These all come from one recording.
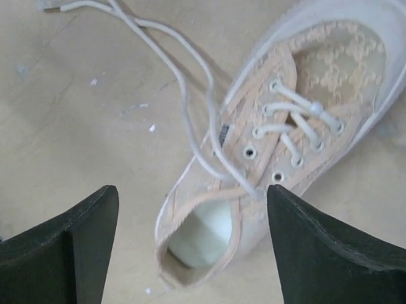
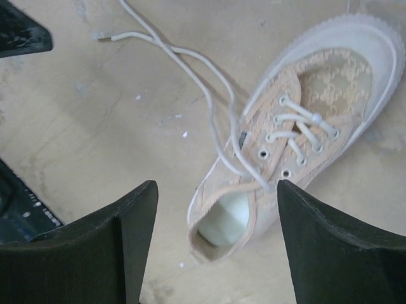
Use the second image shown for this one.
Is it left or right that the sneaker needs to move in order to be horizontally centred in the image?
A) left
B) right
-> A
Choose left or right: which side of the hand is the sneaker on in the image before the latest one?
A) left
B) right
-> B
